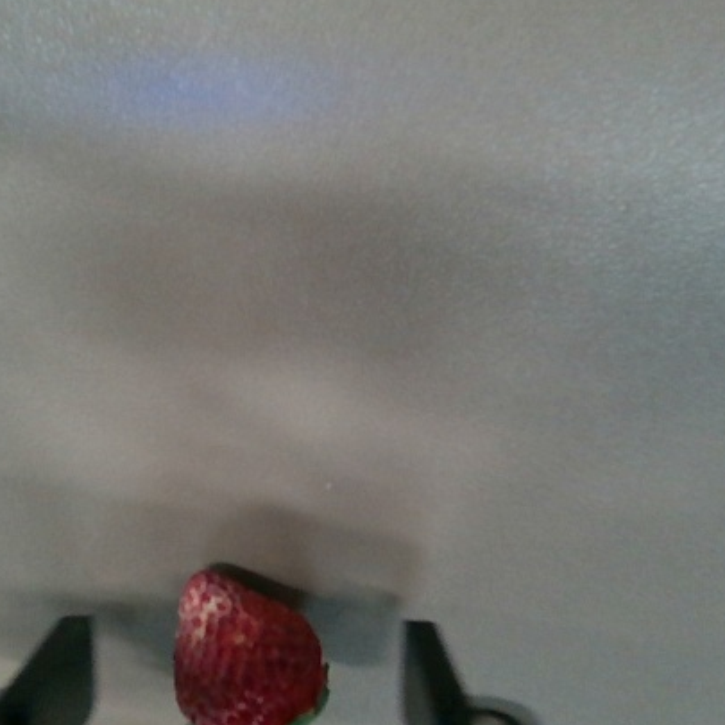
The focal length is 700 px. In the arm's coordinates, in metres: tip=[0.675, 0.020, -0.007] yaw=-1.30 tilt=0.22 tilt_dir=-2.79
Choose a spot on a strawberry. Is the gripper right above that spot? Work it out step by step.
Strawberry: pixel (251, 668)
Going straight down, the gripper lands at: (252, 646)
Offset right in the picture ≈ 0.001 m
Offset up in the picture ≈ 0.016 m (as if seen from straight overhead; perspective puts the point's pixel below the landing spot)
Picture right, in the arm's axes = (cos(yaw), sin(yaw)) = (cos(-1.30), sin(-1.30)) = (0.267, -0.964)
Picture up, in the arm's axes = (-sin(yaw), cos(yaw)) = (0.964, 0.267)
Move = offset right × picture right + offset up × picture up = 0.001 × (0.267, -0.964) + 0.016 × (0.964, 0.267) = (0.016, 0.003) m
Goal = tip + move = (0.675, 0.020) + (0.016, 0.003) = (0.691, 0.023) m
Distance to move = √(0.016² + 0.003²) = 0.016 m
Lined up (within 0.02 m)? 0.016 < 0.02, so yes
